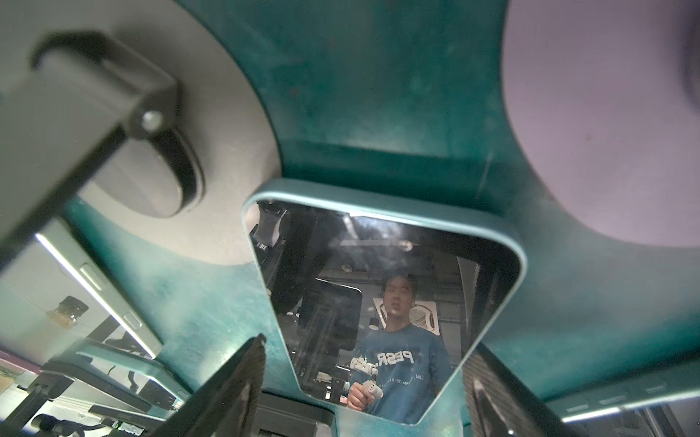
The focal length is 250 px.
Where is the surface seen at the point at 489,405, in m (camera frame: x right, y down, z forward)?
(0.042, 0.058, 0.079)

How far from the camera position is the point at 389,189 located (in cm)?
6.5

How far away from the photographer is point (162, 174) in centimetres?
6.7

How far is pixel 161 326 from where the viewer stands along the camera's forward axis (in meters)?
0.158

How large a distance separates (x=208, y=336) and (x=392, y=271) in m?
0.143

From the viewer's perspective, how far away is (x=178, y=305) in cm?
13.4

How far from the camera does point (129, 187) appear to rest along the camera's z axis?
0.073 meters

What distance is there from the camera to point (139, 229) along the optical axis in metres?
0.098

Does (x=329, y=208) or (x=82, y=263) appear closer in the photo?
(x=329, y=208)

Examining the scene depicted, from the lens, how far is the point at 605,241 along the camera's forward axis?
2.38 inches

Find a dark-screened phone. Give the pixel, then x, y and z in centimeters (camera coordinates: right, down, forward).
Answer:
(378, 295), at (0.6, 2.4, 7.6)

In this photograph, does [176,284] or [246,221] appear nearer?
[246,221]

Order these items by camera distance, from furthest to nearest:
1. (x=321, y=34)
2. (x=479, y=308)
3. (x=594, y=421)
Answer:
1. (x=594, y=421)
2. (x=479, y=308)
3. (x=321, y=34)

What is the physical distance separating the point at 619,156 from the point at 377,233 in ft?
0.168

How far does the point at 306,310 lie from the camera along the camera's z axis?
9.1 centimetres

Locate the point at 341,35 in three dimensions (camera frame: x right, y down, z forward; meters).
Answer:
(-0.003, -0.032, 0.047)

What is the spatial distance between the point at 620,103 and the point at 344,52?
51mm

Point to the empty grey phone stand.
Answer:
(151, 151)

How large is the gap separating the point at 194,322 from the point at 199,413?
9.7 centimetres
